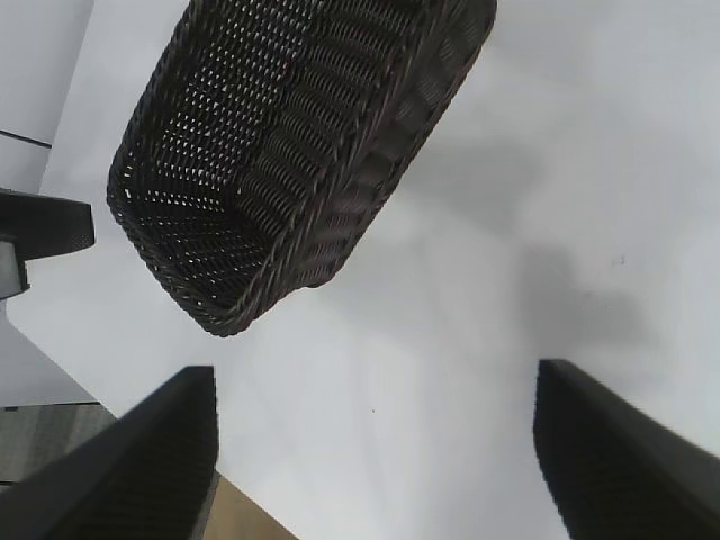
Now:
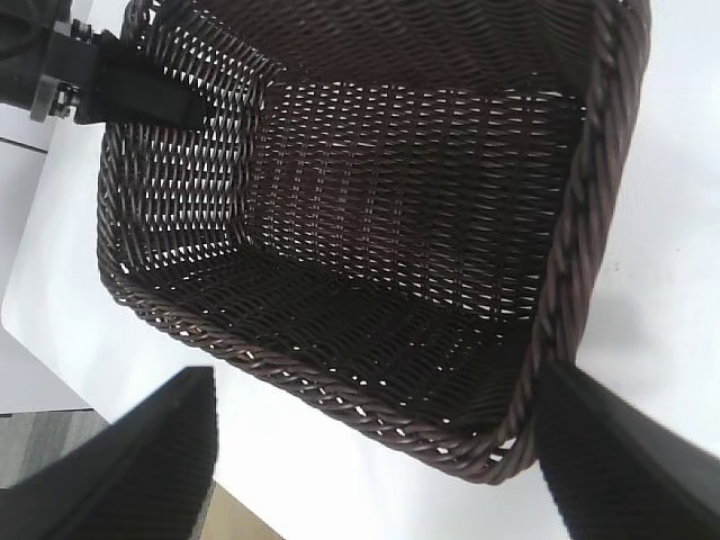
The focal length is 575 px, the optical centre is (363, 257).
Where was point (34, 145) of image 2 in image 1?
[40, 140]
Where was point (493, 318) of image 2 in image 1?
moved
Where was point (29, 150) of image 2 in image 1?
[36, 144]
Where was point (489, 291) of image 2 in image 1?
moved
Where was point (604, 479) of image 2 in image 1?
on the gripper
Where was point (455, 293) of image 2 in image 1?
moved
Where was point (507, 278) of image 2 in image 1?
moved
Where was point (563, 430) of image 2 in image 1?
on the gripper
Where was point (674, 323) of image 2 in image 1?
[684, 316]
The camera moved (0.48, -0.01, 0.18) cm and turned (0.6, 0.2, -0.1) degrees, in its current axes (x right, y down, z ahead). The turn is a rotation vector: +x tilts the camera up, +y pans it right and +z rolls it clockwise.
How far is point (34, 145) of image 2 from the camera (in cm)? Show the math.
Match in image 1: (40, 140)
Lens distortion: small
With the camera's turn undone = (40, 140) rotated by (-0.6, -0.2, 0.1) degrees = (38, 145)
Parallax in x = 38 - 34 = 4 px, too small to triangulate
Depth by eye ≈ 73.4 cm
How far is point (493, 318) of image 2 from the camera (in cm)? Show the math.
Match in image 1: it moved, so can't triangulate
Depth by eye ≈ 31.2 cm
